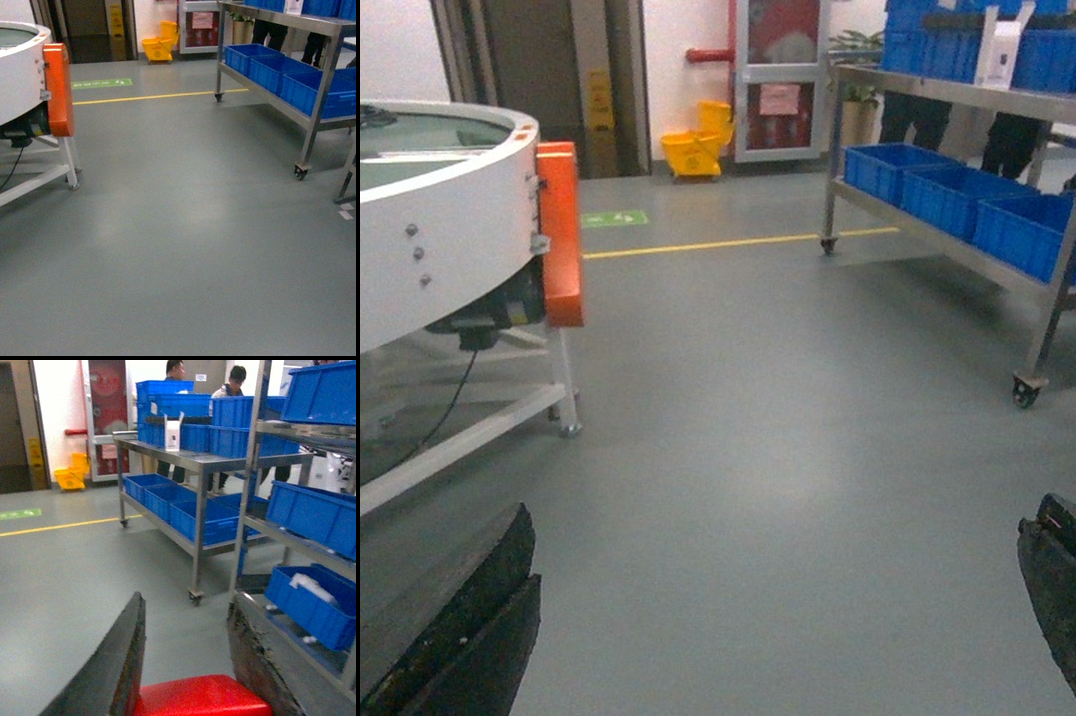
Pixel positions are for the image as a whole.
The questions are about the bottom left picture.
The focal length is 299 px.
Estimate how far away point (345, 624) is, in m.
1.14
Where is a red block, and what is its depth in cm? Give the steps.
Position in the image: (201, 698)
Opposite edges: (139, 695), (256, 695)
Size in pixels = 256 - 139 = 117 px
Physical size: about 2.9 cm
Depth = focal length * physical size / size in pixels = 299 * 2.9 / 117 = 7.4 cm
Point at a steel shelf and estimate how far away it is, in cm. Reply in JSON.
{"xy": [251, 471], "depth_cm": 131.2}
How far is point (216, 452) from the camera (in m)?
1.89
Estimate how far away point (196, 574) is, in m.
1.79
